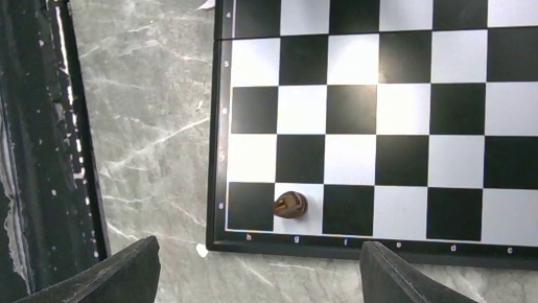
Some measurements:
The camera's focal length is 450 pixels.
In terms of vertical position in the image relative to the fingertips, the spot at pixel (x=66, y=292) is further down.
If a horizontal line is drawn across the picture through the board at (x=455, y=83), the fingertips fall below it.
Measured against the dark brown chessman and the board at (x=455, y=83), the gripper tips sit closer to the dark brown chessman.
